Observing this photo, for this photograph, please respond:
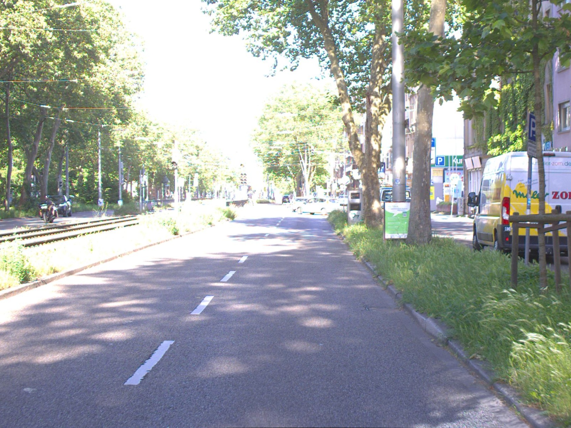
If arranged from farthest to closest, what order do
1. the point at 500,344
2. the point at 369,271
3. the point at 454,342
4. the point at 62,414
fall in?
the point at 369,271 → the point at 454,342 → the point at 500,344 → the point at 62,414

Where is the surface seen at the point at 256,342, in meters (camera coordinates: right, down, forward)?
(-0.29, 1.30, 12.39)

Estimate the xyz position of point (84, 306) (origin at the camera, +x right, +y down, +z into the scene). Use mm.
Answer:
(-2643, 1212, 16122)

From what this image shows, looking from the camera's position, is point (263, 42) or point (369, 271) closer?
point (369, 271)

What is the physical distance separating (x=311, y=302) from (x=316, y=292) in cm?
159

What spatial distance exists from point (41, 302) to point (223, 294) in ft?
9.58

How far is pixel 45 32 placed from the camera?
207 feet

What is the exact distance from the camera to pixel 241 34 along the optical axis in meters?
44.0

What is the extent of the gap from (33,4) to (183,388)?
184 ft

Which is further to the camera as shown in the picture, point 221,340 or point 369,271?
point 369,271

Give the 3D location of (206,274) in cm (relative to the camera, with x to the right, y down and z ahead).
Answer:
(-147, 112, 2284)

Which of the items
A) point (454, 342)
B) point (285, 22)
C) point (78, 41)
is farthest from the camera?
point (78, 41)

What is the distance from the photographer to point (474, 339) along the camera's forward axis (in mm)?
11455

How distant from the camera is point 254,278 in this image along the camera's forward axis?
21.9 meters

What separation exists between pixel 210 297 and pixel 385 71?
25300 millimetres

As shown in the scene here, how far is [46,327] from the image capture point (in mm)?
13768

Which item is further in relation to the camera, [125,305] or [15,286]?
[15,286]

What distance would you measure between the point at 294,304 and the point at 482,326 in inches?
221

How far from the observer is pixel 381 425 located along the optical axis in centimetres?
805

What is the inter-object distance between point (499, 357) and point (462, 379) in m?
0.44

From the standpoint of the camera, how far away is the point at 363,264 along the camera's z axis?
2662cm

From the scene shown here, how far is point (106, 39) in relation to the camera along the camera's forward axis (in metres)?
72.0

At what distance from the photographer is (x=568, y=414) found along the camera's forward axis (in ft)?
25.6
